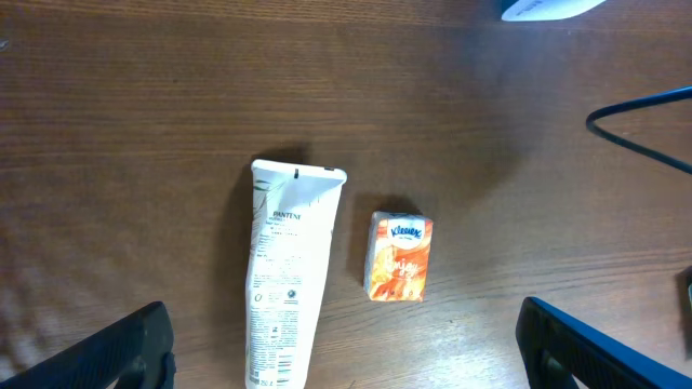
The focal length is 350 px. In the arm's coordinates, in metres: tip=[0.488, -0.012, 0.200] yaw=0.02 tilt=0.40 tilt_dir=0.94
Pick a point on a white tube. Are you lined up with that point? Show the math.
White tube: at (296, 193)
Going straight down, the gripper lands at: (286, 207)
Offset right in the image ≈ 0.008 m
Offset up in the image ≈ 0.011 m
Image right, in the arm's axes = (cos(yaw), sin(yaw)) = (cos(0.02), sin(0.02)) = (1.000, 0.020)
Image up, in the arm's axes = (-sin(yaw), cos(yaw)) = (-0.020, 1.000)
Move = offset right × image right + offset up × image up = 0.008 × (1.000, 0.020) + 0.011 × (-0.020, 1.000) = (0.008, 0.011) m
New position = tip + move = (0.488, -0.012) + (0.008, 0.011) = (0.496, -0.001) m
Length of the move = √(0.008² + 0.011²) = 0.014 m
Lined up (within 0.02 m)? 0.014 < 0.02, so yes
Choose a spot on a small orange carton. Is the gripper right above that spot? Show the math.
Small orange carton: at (400, 230)
Going straight down, the gripper lands at: (286, 207)
Offset right in the image ≈ 0.097 m
Offset up in the image ≈ -0.023 m
Image right, in the arm's axes = (cos(yaw), sin(yaw)) = (cos(0.02), sin(0.02)) = (1.000, 0.020)
Image up, in the arm's axes = (-sin(yaw), cos(yaw)) = (-0.020, 1.000)
Move = offset right × image right + offset up × image up = 0.097 × (1.000, 0.020) + (-0.023) × (-0.020, 1.000) = (0.097, -0.021) m
New position = tip + move = (0.488, -0.012) + (0.097, -0.021) = (0.585, -0.033) m
Length of the move = √(0.097² + (-0.021)²) = 0.099 m
Lined up (within 0.02 m)? 0.099 ≥ 0.02, so no
